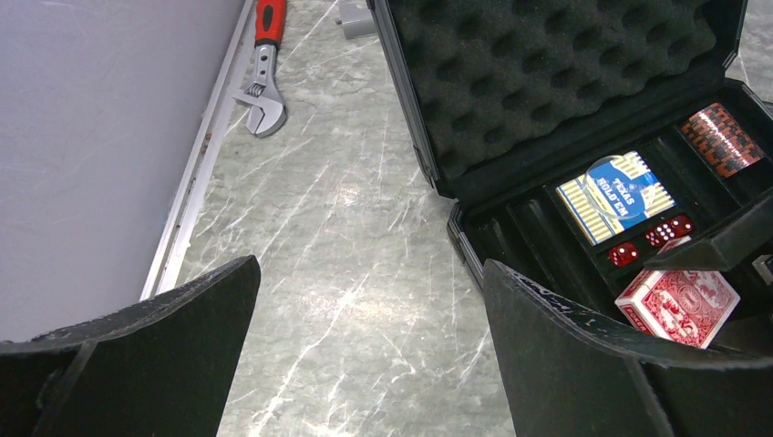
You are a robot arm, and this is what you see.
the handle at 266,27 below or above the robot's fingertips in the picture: above
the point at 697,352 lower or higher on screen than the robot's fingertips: lower
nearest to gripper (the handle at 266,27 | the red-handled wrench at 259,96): red-handled wrench
